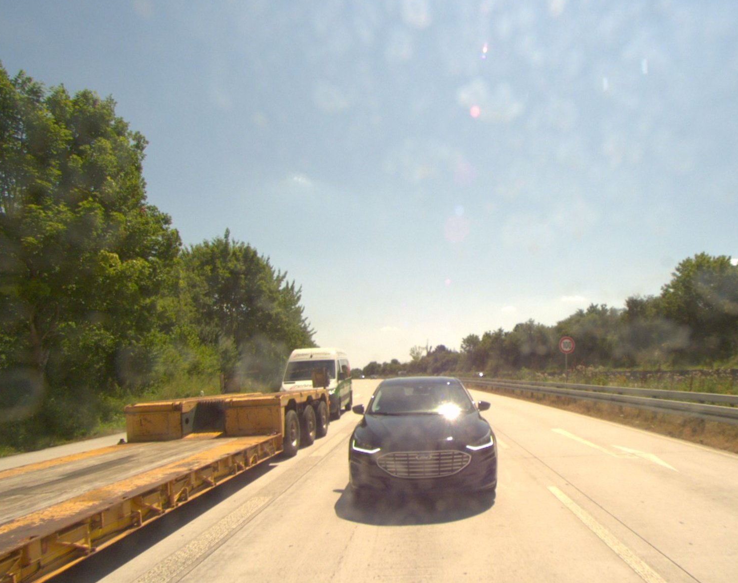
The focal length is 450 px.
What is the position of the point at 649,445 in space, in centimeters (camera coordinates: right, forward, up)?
(570, 812, -307)

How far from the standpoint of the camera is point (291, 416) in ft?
30.2

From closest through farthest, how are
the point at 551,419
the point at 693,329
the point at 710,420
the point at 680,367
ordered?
the point at 710,420, the point at 551,419, the point at 680,367, the point at 693,329

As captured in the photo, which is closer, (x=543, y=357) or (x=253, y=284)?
(x=253, y=284)

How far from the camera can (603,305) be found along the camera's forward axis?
56372 millimetres

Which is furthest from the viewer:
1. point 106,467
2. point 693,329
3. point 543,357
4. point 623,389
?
point 543,357

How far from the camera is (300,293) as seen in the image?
149ft

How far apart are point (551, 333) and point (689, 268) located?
89.8 ft

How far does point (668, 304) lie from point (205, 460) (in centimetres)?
4137

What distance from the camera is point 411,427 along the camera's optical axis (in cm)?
568

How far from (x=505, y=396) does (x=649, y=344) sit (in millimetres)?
24078

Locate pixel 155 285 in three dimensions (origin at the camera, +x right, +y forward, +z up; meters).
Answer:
(-7.49, 17.96, 0.02)

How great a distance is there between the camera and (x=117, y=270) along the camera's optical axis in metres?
15.1

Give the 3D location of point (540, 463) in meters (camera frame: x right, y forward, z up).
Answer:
(2.98, 7.16, -2.95)

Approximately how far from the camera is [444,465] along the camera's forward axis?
4537 mm

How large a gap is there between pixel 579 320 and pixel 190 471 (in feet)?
180

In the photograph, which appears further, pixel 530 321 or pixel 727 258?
pixel 530 321

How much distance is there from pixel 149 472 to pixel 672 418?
33.9 ft

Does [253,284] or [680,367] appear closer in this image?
[680,367]

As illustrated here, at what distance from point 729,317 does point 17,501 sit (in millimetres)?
39216

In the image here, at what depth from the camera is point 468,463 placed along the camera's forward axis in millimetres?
4595

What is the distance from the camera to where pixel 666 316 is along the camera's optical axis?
1479 inches

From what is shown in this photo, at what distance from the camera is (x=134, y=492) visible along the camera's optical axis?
4.77 metres
